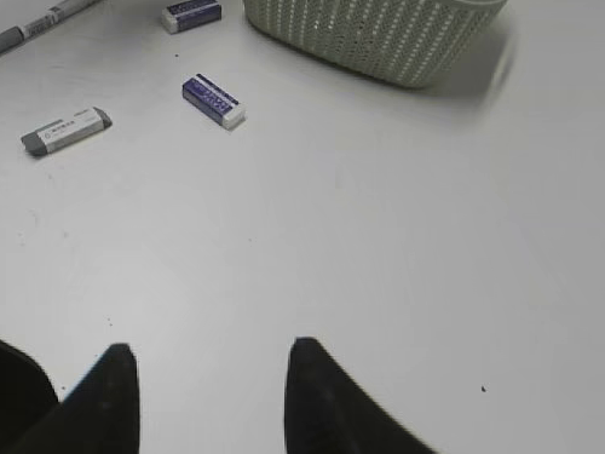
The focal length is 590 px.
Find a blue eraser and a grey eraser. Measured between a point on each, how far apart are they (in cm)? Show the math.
Blue eraser: pixel (213, 101), depth ≈ 43.9 cm
Grey eraser: pixel (64, 131), depth ≈ 41.4 cm
Gap in the image plane ≈ 10.7 cm
Depth gap = 43.9 - 41.4 = 2.5 cm
Distance = √(gap in the image plane² + depth gap²) = √(10.7² + 2.5²) = 11.0 cm
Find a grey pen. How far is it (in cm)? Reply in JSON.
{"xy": [27, 32], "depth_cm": 46.6}
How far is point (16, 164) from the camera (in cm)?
40.8
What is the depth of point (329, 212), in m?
0.41
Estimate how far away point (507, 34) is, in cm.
52.1
